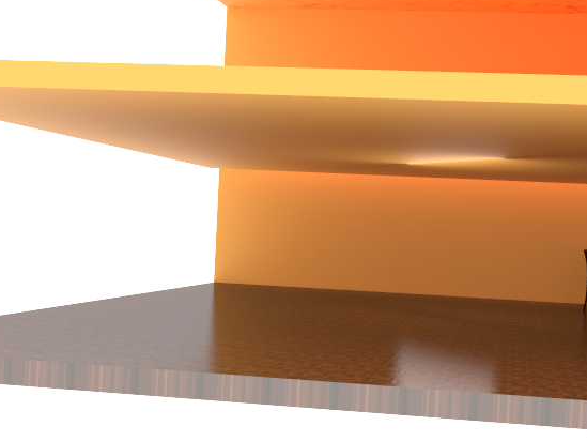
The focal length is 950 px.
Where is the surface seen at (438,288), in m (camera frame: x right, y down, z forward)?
(2.15, 1.00, 13.88)

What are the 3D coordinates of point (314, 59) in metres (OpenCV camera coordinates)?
(0.33, -2.42, 14.36)

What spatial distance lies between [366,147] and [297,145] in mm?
686

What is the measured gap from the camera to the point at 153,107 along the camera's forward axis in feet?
22.5

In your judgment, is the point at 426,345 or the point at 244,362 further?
the point at 426,345

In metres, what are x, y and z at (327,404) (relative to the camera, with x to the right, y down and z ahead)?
(0.21, 1.11, 5.70)

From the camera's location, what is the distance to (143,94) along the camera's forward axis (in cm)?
618

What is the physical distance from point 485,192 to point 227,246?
4009 millimetres

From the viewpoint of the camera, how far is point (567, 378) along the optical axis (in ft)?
20.3

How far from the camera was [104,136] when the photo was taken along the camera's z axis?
9.62 meters

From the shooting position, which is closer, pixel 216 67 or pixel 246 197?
pixel 216 67

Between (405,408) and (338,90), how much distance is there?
1.94 m

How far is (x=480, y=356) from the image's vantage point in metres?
7.11

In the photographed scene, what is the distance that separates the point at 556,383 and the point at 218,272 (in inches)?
361

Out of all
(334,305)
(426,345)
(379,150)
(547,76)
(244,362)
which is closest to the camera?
(547,76)

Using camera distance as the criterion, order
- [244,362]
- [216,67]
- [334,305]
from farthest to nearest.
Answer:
[334,305] → [244,362] → [216,67]

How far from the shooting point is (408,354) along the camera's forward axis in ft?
23.2

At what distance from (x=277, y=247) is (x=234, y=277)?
2.66 ft

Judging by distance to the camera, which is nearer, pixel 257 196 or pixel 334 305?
pixel 334 305

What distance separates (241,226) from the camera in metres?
14.6

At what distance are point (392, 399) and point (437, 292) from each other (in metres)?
8.41

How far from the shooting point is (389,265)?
1405 cm

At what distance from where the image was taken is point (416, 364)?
21.6ft
